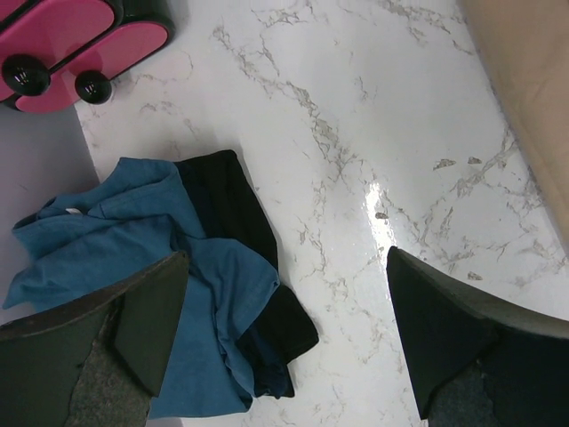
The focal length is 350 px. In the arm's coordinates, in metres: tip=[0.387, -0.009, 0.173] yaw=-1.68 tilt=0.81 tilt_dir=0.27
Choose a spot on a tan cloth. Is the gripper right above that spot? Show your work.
Tan cloth: at (520, 35)
Going straight down, the gripper lands at: (355, 211)
Offset right in the picture ≈ 0.110 m
Offset up in the picture ≈ 0.126 m
Picture right, in the arm's axes = (cos(yaw), sin(yaw)) = (cos(-1.68), sin(-1.68)) = (-0.109, -0.994)
Picture up, in the arm's axes = (-sin(yaw), cos(yaw)) = (0.994, -0.109)
Move = offset right × picture right + offset up × picture up = 0.110 × (-0.109, -0.994) + 0.126 × (0.994, -0.109) = (0.113, -0.123) m
Target = tip + move = (0.387, -0.009) + (0.113, -0.123) = (0.500, -0.132) m
Length of the move = √(0.113² + (-0.123)²) = 0.167 m
Lined up (within 0.02 m)? 0.167 ≥ 0.02, so no
